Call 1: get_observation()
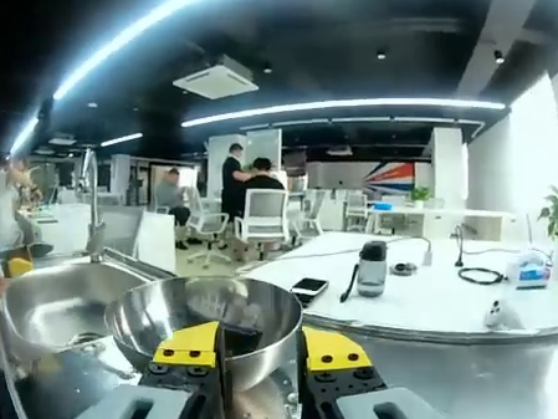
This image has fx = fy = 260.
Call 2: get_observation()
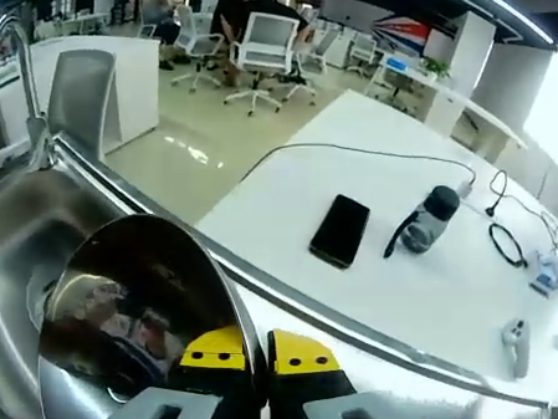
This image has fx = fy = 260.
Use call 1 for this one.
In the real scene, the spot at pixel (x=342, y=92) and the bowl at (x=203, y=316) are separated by 4.0 m, point to point.
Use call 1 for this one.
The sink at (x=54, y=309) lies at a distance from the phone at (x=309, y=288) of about 0.7 m.
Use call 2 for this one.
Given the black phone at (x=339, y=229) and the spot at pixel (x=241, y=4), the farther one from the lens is the spot at pixel (x=241, y=4).
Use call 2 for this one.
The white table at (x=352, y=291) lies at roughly 0.4 m from the camera.
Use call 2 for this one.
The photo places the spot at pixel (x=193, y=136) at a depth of 2.0 m.
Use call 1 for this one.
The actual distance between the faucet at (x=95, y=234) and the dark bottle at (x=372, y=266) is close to 0.7 m.
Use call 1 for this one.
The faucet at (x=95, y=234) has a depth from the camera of 0.6 m.
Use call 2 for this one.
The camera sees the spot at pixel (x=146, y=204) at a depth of 0.3 m.
